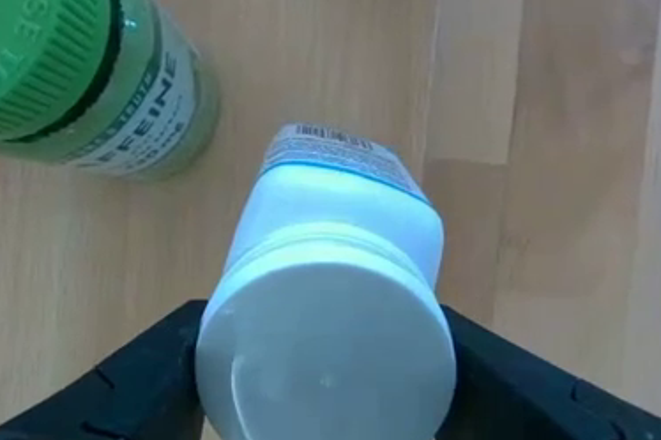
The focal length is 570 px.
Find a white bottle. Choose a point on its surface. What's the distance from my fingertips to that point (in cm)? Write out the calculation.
Where the fingertips would meet: at (320, 331), depth ~ 11.0 cm
White bottle: at (324, 347), depth ~ 8.7 cm
Forward = object depth - fingertip depth = 8.7 - 11.0 = -2.3 cm
Right of the fingertips ~ -0.2 cm
Down from the fingertips ~ -0.1 cm
Total distance = sqrt(forward**2 + right**2 + down**2) = sqrt((-2.3)**2 + (-0.2)**2 + (-0.1)**2) = 2.3 cm
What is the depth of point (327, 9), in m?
0.18
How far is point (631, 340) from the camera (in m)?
0.21
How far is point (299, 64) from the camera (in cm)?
18.5
